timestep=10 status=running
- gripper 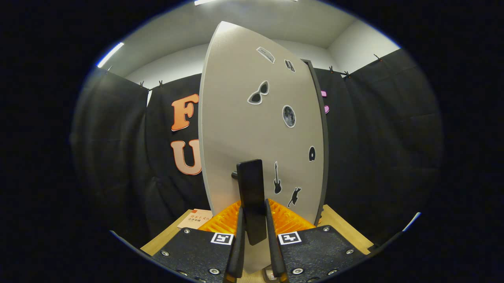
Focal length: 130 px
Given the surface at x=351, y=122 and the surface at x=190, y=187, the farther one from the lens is the surface at x=190, y=187.
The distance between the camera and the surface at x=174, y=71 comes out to 82.9cm.
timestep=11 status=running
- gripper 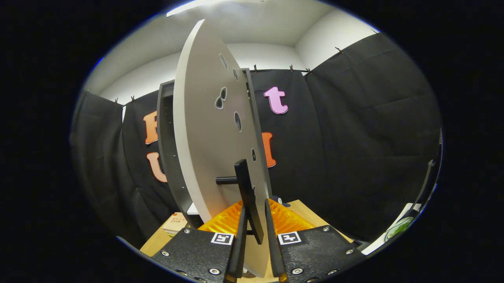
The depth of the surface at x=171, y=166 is 28.2cm.
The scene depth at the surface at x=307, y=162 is 72.3cm.
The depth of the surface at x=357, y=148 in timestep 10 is 60.1cm.
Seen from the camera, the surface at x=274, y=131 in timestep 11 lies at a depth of 69.3cm.
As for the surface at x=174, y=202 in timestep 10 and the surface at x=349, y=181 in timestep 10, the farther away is the surface at x=174, y=202 in timestep 10.
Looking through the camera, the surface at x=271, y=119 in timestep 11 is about 68.9cm away.
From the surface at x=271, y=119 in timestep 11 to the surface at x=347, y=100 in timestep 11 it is 45.6cm.
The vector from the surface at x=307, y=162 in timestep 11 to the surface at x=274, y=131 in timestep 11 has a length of 29.0cm.
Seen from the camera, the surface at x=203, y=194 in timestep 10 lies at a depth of 80.5cm.
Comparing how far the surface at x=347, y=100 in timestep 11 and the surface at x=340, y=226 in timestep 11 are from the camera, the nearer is the surface at x=347, y=100 in timestep 11.
